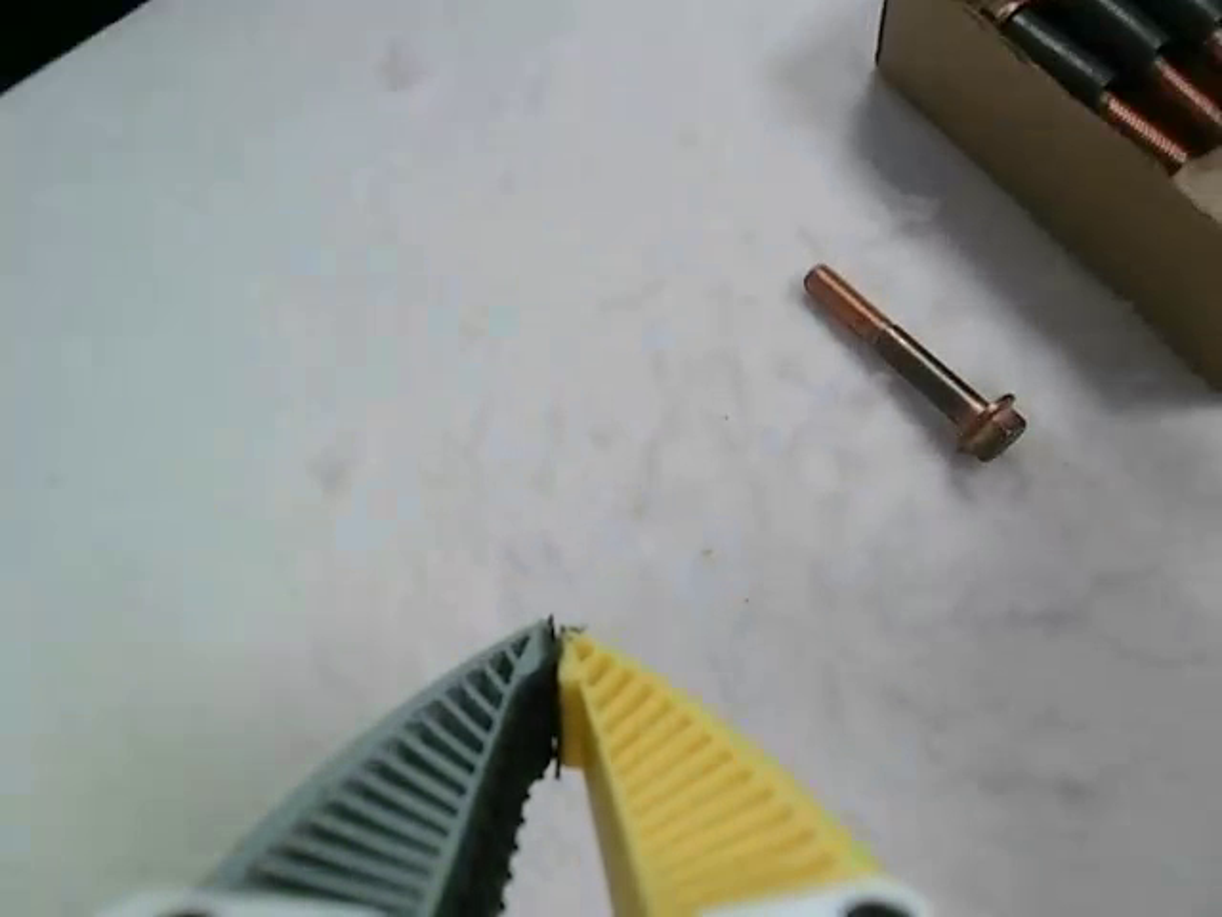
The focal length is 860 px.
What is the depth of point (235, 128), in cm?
30.5
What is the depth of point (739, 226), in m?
0.261
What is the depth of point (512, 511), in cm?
25.2
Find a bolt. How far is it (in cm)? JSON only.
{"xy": [911, 363], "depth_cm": 23.5}
